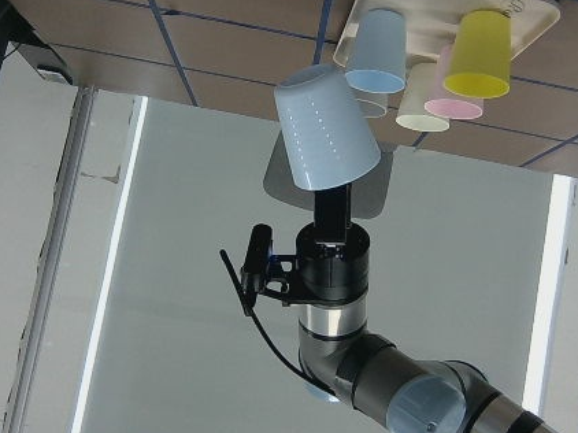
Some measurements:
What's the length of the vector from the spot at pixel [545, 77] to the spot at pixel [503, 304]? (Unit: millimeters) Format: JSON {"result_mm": 1793}
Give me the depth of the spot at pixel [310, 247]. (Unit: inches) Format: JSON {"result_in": 24.7}
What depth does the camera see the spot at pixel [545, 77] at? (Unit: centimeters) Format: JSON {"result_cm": 89.2}
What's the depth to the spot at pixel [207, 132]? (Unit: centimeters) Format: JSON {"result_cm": 257.0}
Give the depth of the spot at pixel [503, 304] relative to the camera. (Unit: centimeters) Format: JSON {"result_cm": 252.4}
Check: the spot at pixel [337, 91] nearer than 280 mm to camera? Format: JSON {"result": false}
